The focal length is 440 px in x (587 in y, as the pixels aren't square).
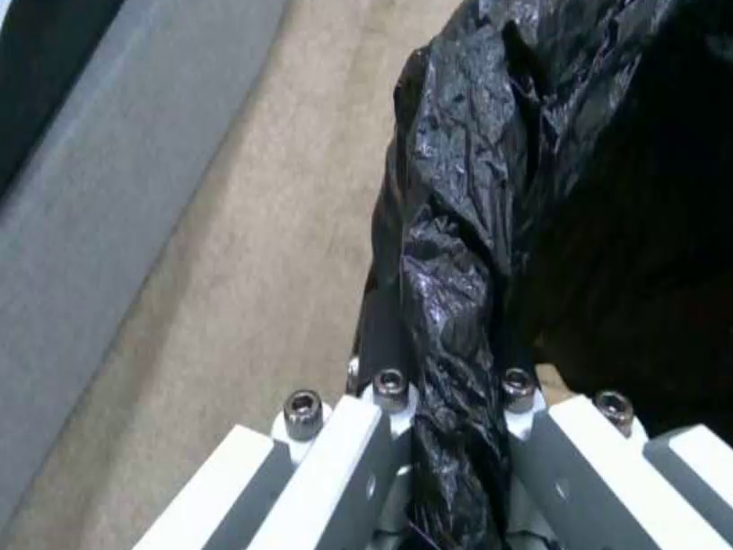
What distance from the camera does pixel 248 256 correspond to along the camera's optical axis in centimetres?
52.8

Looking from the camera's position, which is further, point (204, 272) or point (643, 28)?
point (204, 272)

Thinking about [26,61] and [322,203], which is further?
[322,203]

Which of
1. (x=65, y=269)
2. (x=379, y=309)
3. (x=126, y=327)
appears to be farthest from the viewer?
(x=126, y=327)

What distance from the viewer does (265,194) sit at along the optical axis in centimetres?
55.8

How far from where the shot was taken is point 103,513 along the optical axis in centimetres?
43.3

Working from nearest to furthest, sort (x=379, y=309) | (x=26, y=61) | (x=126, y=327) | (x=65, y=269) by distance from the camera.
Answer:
(x=379, y=309)
(x=26, y=61)
(x=65, y=269)
(x=126, y=327)

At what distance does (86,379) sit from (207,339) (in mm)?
124

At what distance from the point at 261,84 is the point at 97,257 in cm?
28.8

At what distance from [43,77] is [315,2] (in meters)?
0.45

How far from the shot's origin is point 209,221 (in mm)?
550

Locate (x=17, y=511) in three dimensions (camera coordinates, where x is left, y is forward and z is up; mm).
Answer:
(334, 439, -171)

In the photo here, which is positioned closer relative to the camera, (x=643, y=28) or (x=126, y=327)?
(x=643, y=28)

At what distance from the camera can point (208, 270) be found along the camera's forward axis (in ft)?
1.72

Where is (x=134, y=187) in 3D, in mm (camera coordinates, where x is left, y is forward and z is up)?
(231, 449, 66)

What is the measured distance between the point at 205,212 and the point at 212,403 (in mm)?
186

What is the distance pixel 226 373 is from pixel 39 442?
175 mm

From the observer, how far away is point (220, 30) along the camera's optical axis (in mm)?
510

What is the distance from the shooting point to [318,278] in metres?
0.51

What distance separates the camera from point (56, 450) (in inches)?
18.05

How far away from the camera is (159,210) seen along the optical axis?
50.2 centimetres

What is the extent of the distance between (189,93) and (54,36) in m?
0.17

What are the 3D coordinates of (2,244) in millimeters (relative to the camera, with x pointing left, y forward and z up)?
(267, 335, 17)
